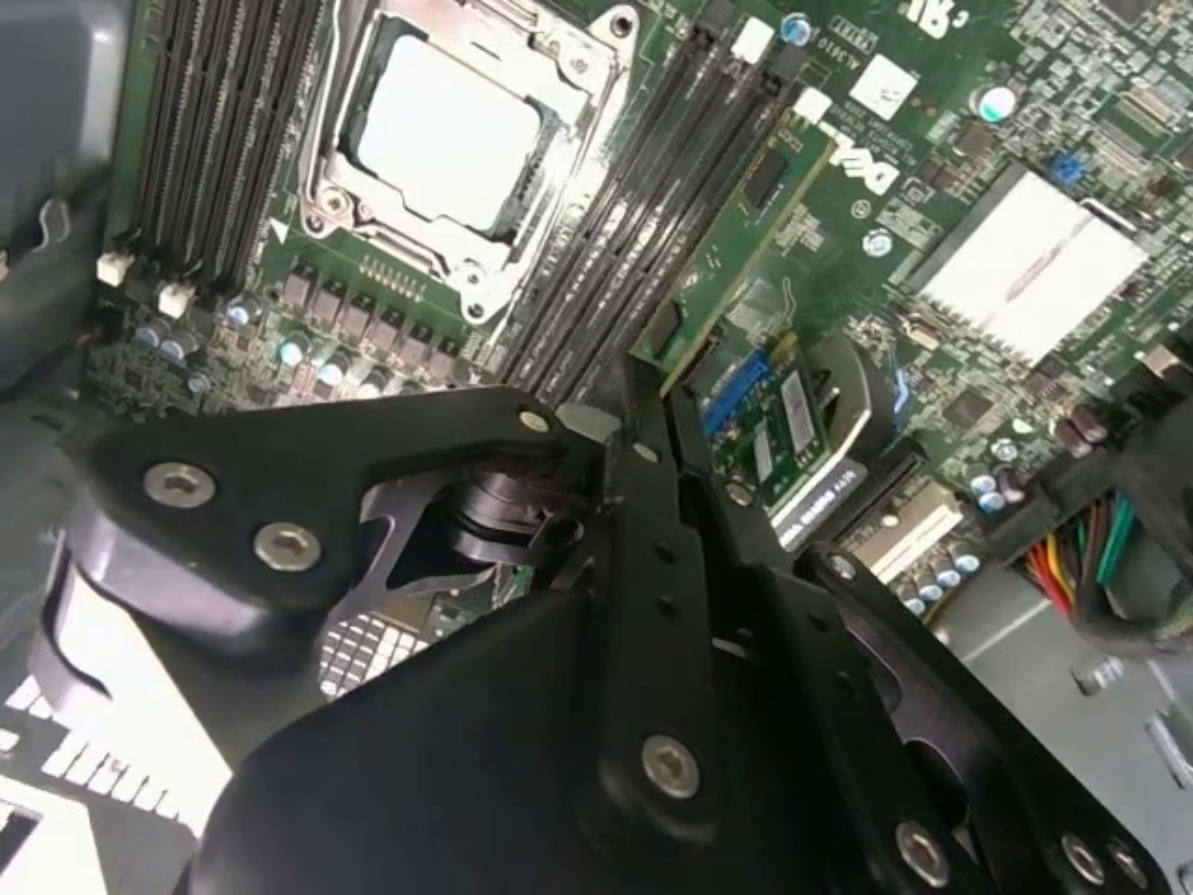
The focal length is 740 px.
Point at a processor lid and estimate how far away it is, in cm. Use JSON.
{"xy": [448, 131], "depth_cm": 20.3}
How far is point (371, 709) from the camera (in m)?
0.066
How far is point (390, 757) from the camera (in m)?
0.062
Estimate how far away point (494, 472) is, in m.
0.113
